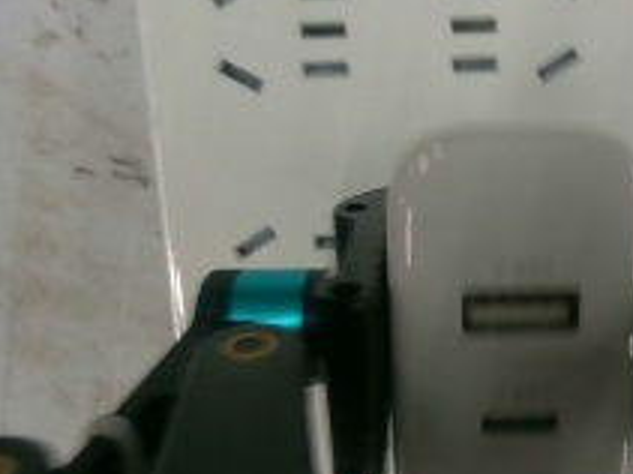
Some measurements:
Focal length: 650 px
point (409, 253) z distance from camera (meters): 0.06
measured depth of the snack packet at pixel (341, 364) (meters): Can't see any snack packet
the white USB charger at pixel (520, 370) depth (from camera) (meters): 0.06
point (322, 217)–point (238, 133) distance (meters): 0.02
